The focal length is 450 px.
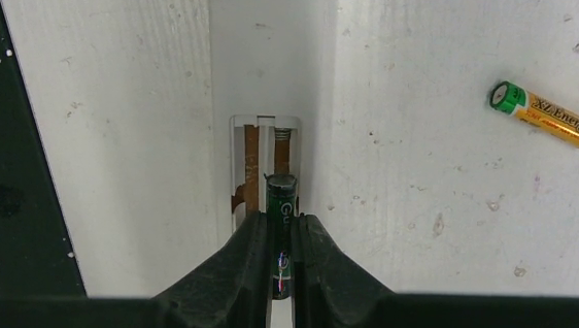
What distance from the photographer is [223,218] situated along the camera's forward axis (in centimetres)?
18.6

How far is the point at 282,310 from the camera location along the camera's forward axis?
204mm

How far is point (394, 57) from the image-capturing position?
15.9 centimetres

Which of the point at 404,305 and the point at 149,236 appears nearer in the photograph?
the point at 404,305

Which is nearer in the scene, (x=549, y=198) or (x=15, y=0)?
(x=15, y=0)

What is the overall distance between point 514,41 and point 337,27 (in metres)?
0.062

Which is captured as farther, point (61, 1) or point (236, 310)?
point (61, 1)

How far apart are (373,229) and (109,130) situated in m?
0.112

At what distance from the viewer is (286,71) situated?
0.141 meters

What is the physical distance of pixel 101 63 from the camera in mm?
162

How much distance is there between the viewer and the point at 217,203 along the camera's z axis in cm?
18.3

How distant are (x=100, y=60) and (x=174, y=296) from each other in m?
0.113

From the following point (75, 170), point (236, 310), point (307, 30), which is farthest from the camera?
point (75, 170)

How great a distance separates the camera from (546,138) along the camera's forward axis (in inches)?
6.67

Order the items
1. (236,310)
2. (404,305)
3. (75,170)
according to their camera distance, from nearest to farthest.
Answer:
(404,305) → (236,310) → (75,170)

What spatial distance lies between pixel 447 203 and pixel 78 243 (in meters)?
0.156

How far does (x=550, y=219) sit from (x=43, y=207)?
8.28 inches

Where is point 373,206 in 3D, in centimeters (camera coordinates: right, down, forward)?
(3.4, 1.7, 18.2)

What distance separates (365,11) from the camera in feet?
0.502

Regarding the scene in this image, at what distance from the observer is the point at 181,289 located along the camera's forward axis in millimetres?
84

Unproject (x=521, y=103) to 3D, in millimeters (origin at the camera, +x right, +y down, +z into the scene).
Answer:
(81, -21, 154)

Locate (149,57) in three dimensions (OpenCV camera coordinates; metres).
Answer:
(-0.050, -0.038, 0.161)

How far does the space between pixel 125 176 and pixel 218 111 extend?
58 mm
